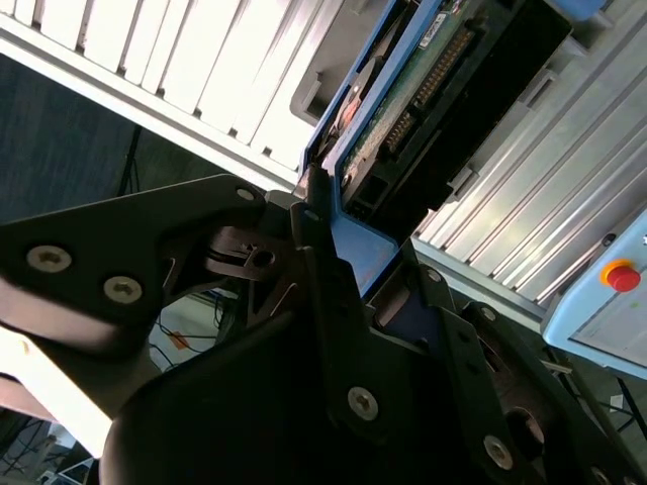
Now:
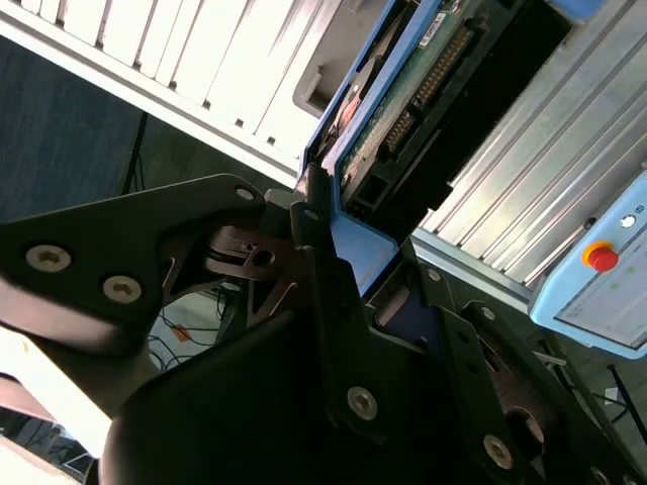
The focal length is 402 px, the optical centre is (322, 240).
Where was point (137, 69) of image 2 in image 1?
[122, 75]
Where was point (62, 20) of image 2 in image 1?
[38, 22]
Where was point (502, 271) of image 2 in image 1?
[514, 288]
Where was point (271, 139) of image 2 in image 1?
[267, 150]
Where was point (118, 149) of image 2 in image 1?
[113, 153]
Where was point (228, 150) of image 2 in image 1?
[221, 161]
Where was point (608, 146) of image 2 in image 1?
[629, 157]
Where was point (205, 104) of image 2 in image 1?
[196, 113]
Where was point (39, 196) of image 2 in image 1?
[33, 201]
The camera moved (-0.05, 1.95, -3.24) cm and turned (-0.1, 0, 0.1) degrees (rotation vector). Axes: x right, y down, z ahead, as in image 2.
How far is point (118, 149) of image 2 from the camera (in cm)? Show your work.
Match in image 1: (113, 153)
Lens distortion: small
Corrected for the turn = (113, 153) rotated by (0.1, 0, -0.1) degrees = (113, 153)
Shift in x = 113 - 118 = -5 px, too small to triangulate
Depth ≈ 130.9 cm
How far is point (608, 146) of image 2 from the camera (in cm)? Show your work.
Match in image 1: (629, 157)
Lens distortion: small
Corrected for the turn = (629, 157) rotated by (0.1, 0, -0.1) degrees = (629, 156)
Shift in x = 629 - 608 = 21 px
Pixels from centre = 629 - 322 = 307 px
Depth = (focal length × move right - pixels from centre × move ahead) / shift = (402 × (-0.05) - 307 × (-3.24)) / 21 = (-20.1 - (-994.68)) / 21 = 974.58 / 21 = 46.4 cm
